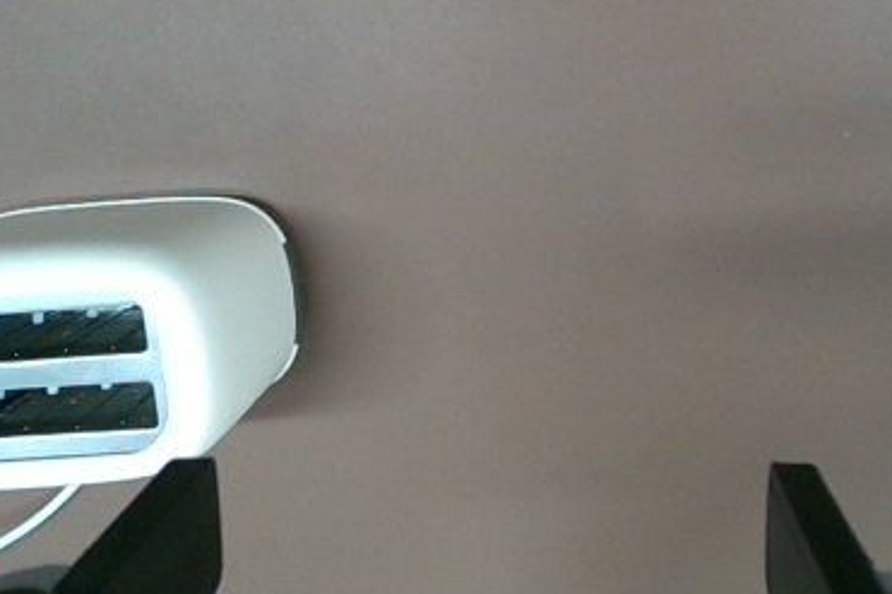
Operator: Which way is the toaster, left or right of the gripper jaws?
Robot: left
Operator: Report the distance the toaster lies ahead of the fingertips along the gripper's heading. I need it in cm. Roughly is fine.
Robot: 34
